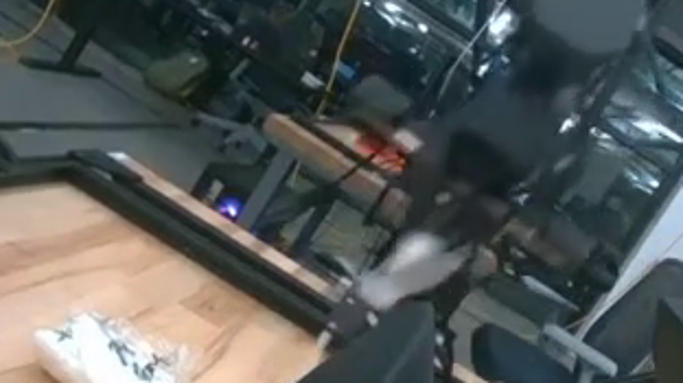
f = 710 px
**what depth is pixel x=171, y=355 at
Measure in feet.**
approx. 1.7 feet

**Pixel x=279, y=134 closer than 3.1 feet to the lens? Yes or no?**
no

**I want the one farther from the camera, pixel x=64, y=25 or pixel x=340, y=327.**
pixel x=64, y=25

